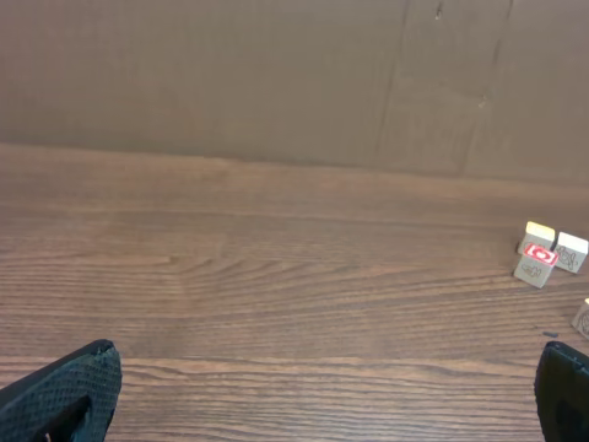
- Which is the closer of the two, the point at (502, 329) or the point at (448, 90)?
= point at (502, 329)
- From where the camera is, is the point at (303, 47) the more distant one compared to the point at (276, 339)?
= yes
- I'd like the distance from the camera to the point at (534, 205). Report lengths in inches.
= 21.9
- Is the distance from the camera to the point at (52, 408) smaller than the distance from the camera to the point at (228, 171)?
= yes
